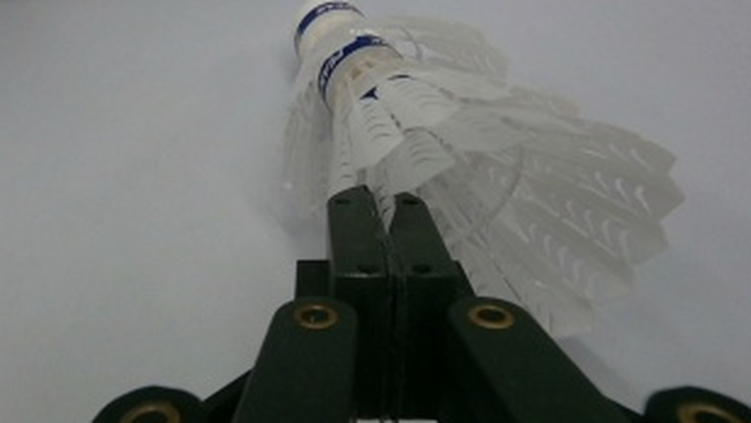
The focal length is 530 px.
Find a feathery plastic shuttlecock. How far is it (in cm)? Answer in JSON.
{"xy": [523, 234], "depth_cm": 10.8}
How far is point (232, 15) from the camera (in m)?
0.207
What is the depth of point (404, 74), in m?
0.112
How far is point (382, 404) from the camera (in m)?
0.077
